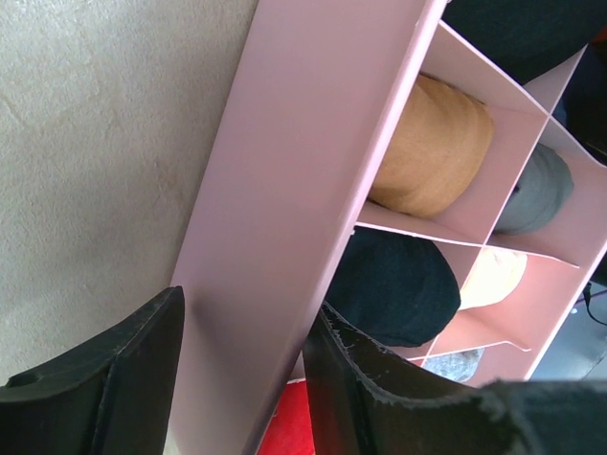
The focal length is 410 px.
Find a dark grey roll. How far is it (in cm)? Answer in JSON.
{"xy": [542, 191], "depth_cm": 22.1}
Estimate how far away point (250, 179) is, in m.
0.131
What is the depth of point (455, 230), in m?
0.193
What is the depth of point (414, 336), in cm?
18.2
